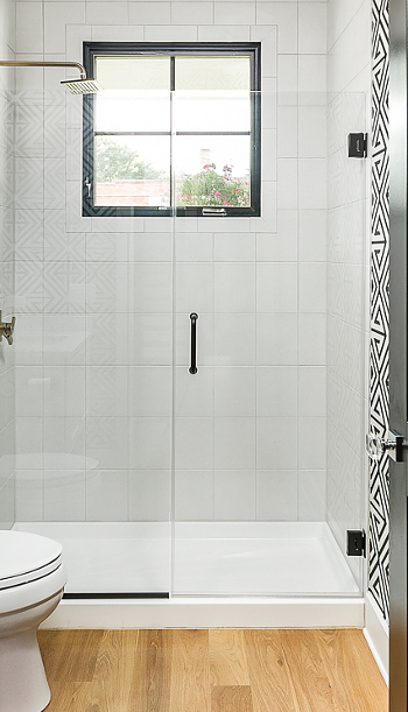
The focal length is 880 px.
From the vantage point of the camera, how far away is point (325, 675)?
8.80 ft

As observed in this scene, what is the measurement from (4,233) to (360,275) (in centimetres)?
124

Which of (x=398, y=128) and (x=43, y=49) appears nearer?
(x=398, y=128)

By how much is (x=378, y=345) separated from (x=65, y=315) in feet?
3.57

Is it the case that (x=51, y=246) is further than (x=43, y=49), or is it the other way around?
(x=43, y=49)

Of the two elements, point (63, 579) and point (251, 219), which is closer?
point (63, 579)

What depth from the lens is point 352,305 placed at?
296 centimetres

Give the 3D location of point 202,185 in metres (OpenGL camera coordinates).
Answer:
(-0.01, 0.60, -3.05)

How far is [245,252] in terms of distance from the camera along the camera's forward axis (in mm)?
3042

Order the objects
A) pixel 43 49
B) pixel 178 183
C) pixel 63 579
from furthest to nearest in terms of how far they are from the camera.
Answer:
pixel 43 49, pixel 178 183, pixel 63 579

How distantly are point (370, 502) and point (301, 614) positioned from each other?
1.45 feet

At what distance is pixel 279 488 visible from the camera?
127 inches

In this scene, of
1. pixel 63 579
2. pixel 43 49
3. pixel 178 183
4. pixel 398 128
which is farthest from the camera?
pixel 43 49

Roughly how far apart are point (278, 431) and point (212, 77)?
1.56 meters

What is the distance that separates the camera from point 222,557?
3.19m

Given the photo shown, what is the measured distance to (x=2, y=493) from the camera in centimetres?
311

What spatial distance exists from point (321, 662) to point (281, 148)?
171cm

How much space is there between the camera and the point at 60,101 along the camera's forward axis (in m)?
3.00

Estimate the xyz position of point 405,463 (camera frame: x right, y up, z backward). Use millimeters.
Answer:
(391, -205, -1731)

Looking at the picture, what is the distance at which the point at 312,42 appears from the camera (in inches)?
142

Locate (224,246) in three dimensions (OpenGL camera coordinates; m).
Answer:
(0.07, 0.38, -3.02)

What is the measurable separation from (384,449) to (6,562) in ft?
3.83

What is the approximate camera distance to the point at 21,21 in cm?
361
